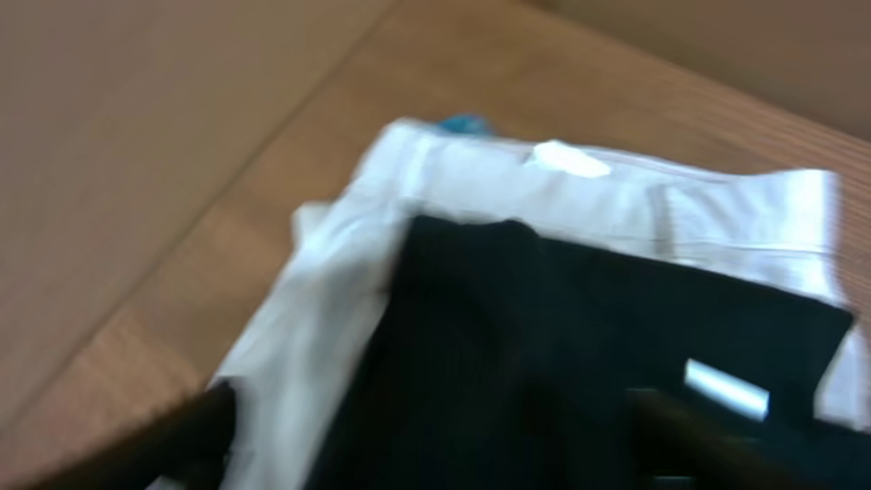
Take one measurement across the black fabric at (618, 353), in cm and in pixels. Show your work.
Actual size: about 17.2 cm
Edges: (366, 353), (833, 353)
Apparent size = 833 - 366 = 467 px
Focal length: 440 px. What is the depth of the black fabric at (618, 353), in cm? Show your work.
Distance = focal length * actual size / apparent size = 440 * 17.2 / 467 = 16.2 cm
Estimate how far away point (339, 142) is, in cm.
33.6
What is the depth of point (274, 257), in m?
0.30
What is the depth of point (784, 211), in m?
0.21
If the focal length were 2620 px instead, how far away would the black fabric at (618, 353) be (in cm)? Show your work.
Distance = focal length * actual size / apparent size = 2620 * 17.2 / 467 = 96.5 cm
